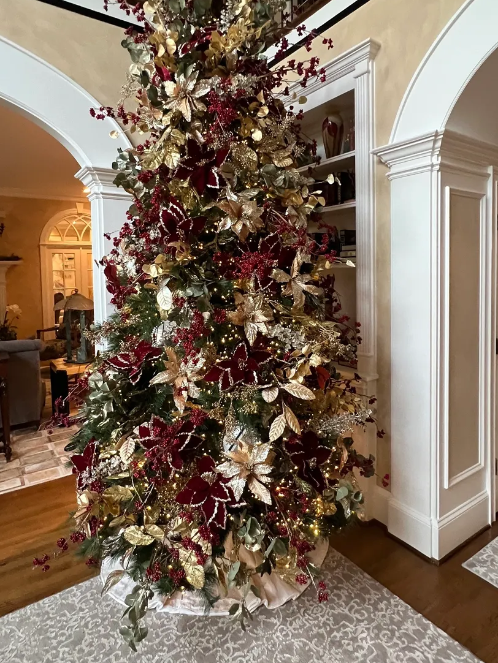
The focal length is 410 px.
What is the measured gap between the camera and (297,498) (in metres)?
1.53

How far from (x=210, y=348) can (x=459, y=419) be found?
57.7 inches

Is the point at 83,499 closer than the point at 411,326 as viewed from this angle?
Yes

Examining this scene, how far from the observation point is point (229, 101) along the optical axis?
1.41 m

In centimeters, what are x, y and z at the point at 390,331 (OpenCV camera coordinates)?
(74, -1, 214)

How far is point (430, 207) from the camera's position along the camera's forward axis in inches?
73.0

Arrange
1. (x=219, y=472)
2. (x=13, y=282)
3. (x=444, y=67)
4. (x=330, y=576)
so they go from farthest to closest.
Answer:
(x=13, y=282), (x=330, y=576), (x=444, y=67), (x=219, y=472)

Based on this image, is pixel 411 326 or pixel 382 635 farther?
pixel 411 326

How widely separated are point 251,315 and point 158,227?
1.59 feet

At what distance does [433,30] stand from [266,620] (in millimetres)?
2635

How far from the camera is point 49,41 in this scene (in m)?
2.05

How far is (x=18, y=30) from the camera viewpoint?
6.43 feet

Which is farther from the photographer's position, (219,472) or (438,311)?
(438,311)

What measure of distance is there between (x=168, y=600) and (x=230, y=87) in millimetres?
2044

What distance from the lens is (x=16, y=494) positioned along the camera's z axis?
2913mm

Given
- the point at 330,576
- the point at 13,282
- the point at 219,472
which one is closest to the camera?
the point at 219,472

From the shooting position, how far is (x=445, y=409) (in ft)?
6.64

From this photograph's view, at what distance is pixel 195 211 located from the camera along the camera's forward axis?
1.42 metres

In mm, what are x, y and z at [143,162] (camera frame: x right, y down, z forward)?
(-394, -638, 1486)

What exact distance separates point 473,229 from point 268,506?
5.44 ft

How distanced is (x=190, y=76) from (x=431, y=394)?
1721 mm

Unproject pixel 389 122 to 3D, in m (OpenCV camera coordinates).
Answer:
(0.71, -1.06, 1.98)

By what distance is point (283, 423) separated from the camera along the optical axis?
135 centimetres
